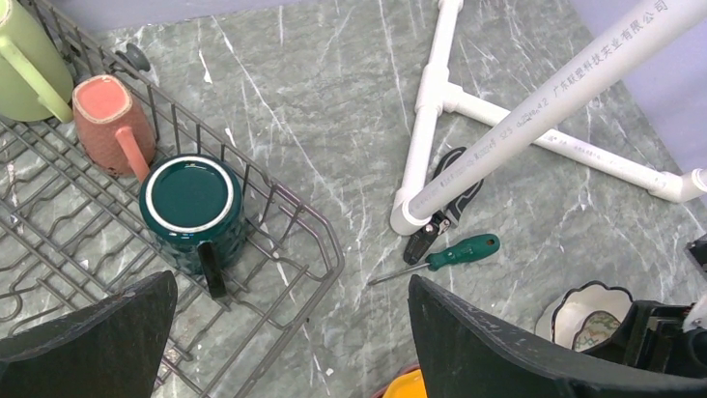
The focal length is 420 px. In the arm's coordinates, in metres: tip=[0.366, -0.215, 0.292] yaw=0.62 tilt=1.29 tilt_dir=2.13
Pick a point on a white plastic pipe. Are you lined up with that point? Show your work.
White plastic pipe: at (657, 21)
Going straight down, the gripper lands at: (241, 359)
Gap right in the picture: about 0.157 m
Gap up in the picture: about 0.122 m
Picture right, in the arm's axes = (cos(yaw), sin(yaw)) = (cos(0.62), sin(0.62)) = (0.814, 0.581)
Picture up, in the arm's axes = (-sin(yaw), cos(yaw)) = (-0.581, 0.814)
Move = gap right * picture right + gap up * picture up = 0.157 * (0.814, 0.581) + 0.122 * (-0.581, 0.814) = (0.057, 0.191) m
Goal = tip + move = (0.366, -0.215) + (0.057, 0.191) = (0.423, -0.024) m
Distance to move = sqrt(0.057^2 + 0.191^2) = 0.199 m
Lined up (within 0.02 m)? 0.199 >= 0.02, so no
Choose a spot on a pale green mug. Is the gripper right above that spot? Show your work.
Pale green mug: at (6, 57)
Going straight down, the gripper lands at: (241, 359)
Gap right in the picture: about -0.219 m
Gap up in the picture: about 0.223 m
Picture right, in the arm's axes = (cos(yaw), sin(yaw)) = (cos(0.62), sin(0.62)) = (0.814, 0.581)
Picture up, in the arm's axes = (-sin(yaw), cos(yaw)) = (-0.581, 0.814)
Move = gap right * picture right + gap up * picture up = -0.219 * (0.814, 0.581) + 0.223 * (-0.581, 0.814) = (-0.308, 0.054) m
Goal = tip + move = (0.366, -0.215) + (-0.308, 0.054) = (0.058, -0.161) m
Distance to move = sqrt((-0.308)^2 + 0.054^2) = 0.313 m
Lined up (within 0.02 m)? 0.313 >= 0.02, so no
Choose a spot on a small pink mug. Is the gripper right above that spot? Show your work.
Small pink mug: at (114, 129)
Going straight down, the gripper lands at: (241, 359)
Gap right in the picture: about -0.127 m
Gap up in the picture: about 0.174 m
Picture right, in the arm's axes = (cos(yaw), sin(yaw)) = (cos(0.62), sin(0.62)) = (0.814, 0.581)
Picture up, in the arm's axes = (-sin(yaw), cos(yaw)) = (-0.581, 0.814)
Move = gap right * picture right + gap up * picture up = -0.127 * (0.814, 0.581) + 0.174 * (-0.581, 0.814) = (-0.204, 0.068) m
Goal = tip + move = (0.366, -0.215) + (-0.204, 0.068) = (0.162, -0.147) m
Distance to move = sqrt((-0.204)^2 + 0.068^2) = 0.215 m
Lined up (within 0.02 m)? 0.215 >= 0.02, so no
